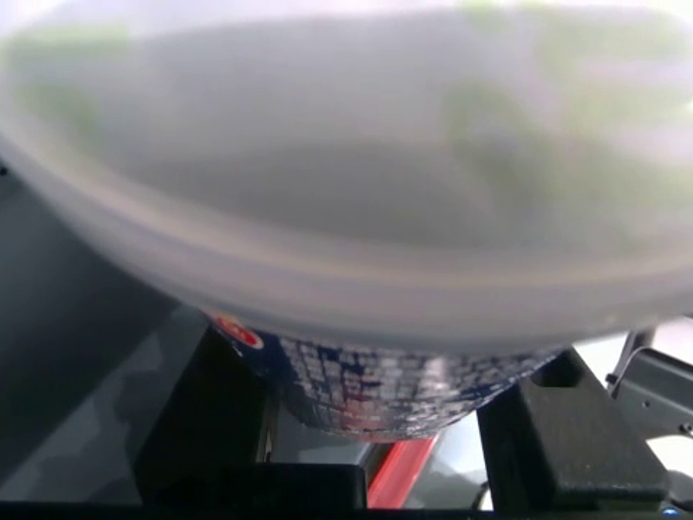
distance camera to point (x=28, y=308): 0.245 meters
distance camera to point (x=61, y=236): 0.272 meters
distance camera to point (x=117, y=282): 0.264 meters
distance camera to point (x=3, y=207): 0.275 meters
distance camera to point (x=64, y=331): 0.242 meters
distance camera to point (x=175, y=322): 0.255 meters
